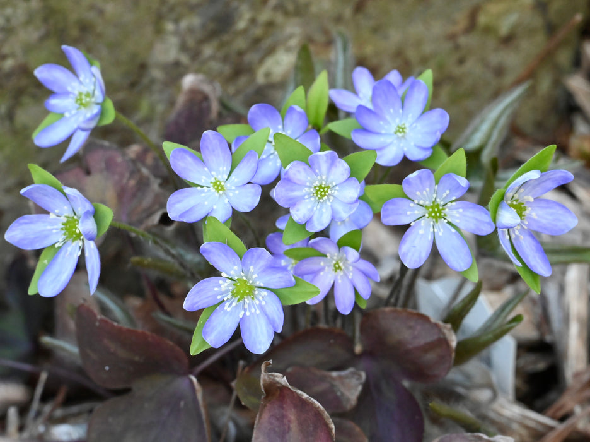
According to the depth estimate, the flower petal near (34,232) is 6.8 inches from the camera.
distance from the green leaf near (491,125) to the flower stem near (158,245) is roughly 3.8 inches
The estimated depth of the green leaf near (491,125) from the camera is 8.7 inches.
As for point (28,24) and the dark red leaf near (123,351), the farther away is point (28,24).
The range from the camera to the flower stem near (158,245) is 7.2 inches.
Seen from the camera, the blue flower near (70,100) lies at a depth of 7.6 inches.
